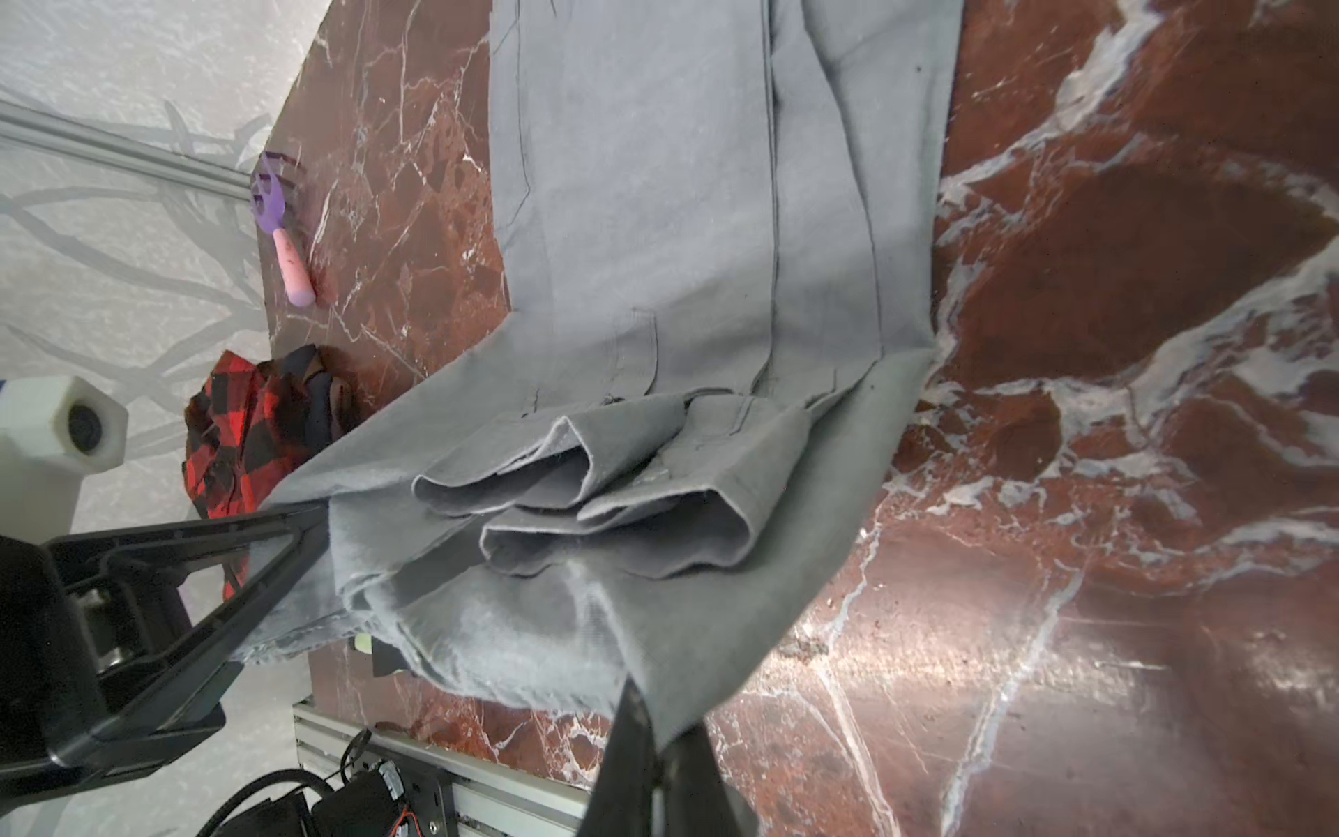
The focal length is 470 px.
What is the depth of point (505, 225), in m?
0.320
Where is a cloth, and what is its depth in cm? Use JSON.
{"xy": [267, 413], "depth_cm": 43.9}
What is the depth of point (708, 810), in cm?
6.0
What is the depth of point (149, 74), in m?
0.561
